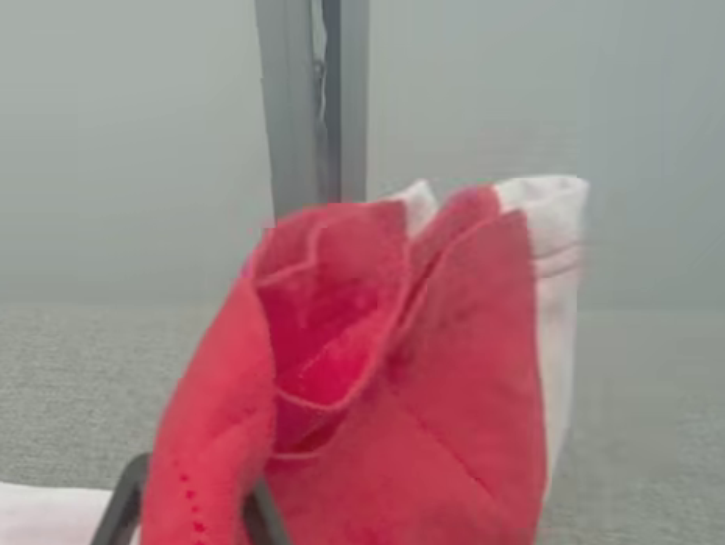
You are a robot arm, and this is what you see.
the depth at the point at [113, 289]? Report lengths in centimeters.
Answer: 64.9 centimeters.
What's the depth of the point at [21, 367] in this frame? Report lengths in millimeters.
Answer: 294 millimeters.
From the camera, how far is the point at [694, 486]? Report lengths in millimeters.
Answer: 239 millimeters.
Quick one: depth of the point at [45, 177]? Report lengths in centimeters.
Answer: 60.4 centimeters.
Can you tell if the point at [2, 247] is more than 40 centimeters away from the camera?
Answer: Yes.
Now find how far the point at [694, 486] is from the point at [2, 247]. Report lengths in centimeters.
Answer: 57.0 centimeters.
